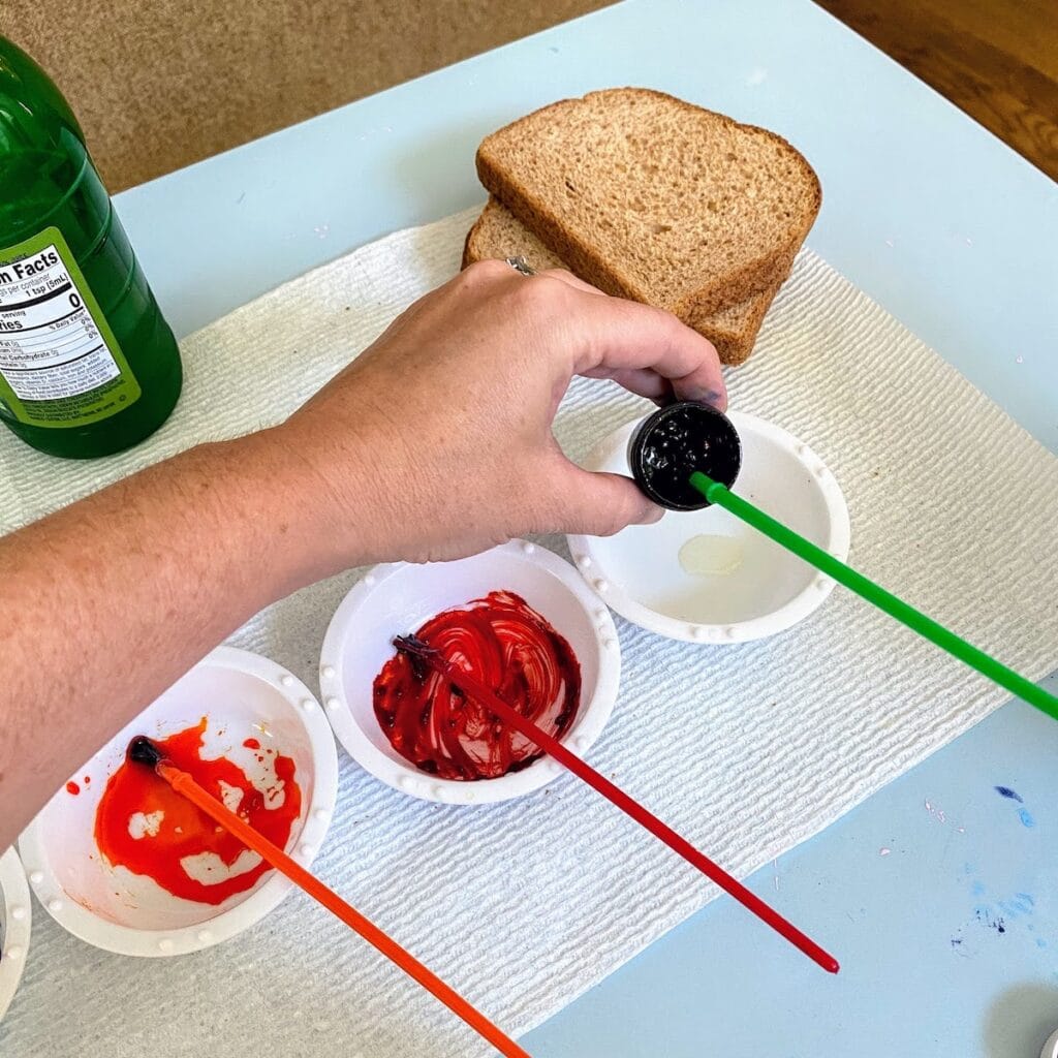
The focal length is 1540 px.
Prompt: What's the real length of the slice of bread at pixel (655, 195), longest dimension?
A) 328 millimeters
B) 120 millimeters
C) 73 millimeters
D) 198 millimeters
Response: B

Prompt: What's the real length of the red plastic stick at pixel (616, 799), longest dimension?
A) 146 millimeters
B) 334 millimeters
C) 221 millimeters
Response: A

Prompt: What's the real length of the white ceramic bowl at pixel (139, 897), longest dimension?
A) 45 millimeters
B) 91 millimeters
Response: B

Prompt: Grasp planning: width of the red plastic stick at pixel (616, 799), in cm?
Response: 0.4 centimeters

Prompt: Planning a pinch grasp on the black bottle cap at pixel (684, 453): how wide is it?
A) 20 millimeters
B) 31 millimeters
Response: B

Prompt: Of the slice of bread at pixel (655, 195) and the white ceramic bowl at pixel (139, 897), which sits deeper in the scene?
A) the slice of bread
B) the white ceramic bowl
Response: A

